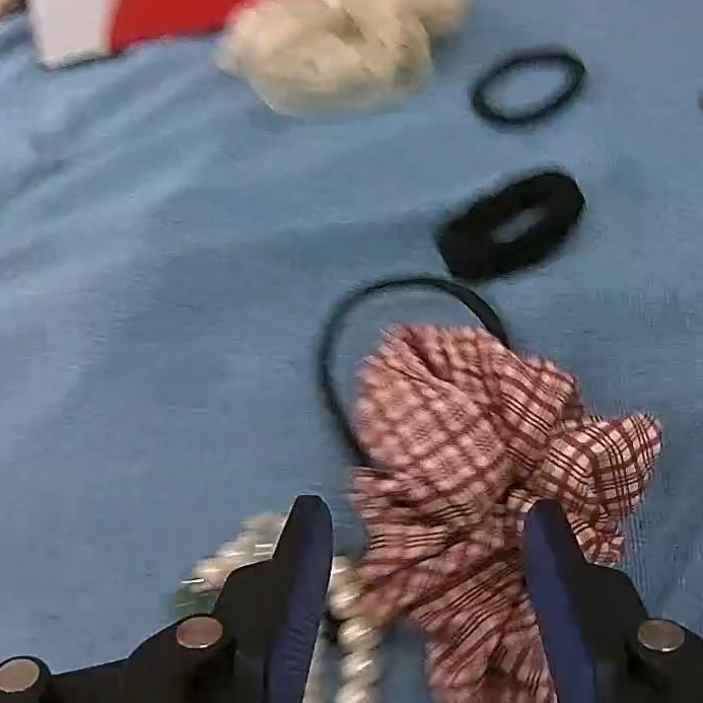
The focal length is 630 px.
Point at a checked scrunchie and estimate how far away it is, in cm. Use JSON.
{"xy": [487, 465], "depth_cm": 13.3}
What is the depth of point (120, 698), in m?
0.061
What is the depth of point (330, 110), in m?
0.273
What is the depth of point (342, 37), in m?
0.272
